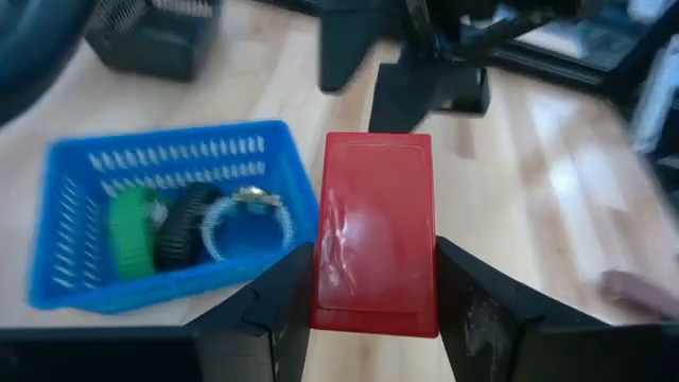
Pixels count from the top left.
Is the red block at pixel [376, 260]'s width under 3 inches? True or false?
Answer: true
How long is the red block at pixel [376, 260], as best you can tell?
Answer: roughly 2 inches
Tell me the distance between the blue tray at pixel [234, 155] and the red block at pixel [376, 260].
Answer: roughly 8 inches
